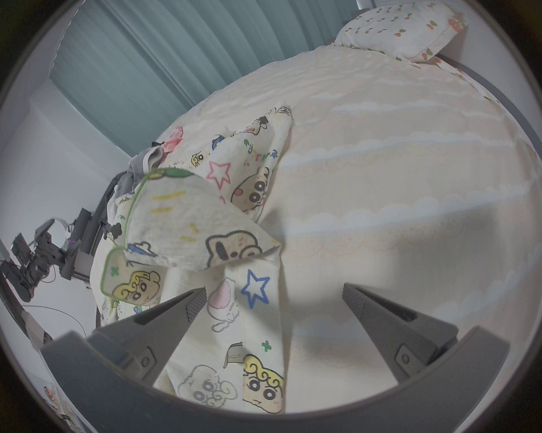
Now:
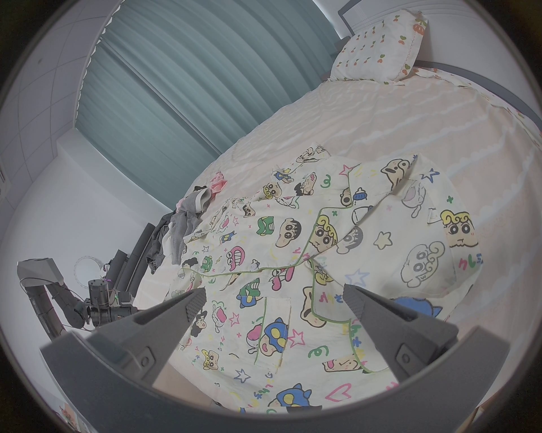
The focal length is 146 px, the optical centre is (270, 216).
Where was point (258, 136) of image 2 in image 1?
[233, 90]
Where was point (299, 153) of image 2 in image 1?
[260, 114]
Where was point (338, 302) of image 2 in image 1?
[230, 359]
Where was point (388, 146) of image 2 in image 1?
[384, 126]
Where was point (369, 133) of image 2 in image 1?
[360, 103]
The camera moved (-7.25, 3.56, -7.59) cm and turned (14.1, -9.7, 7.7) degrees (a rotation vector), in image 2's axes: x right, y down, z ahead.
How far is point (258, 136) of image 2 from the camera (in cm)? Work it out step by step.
In image 1: (233, 90)
Lens distortion: too large to triangulate
Depth ≈ 80.7 cm
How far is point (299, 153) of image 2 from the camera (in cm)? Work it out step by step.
In image 1: (260, 114)
Lens distortion: too large to triangulate
Depth ≈ 35.7 cm
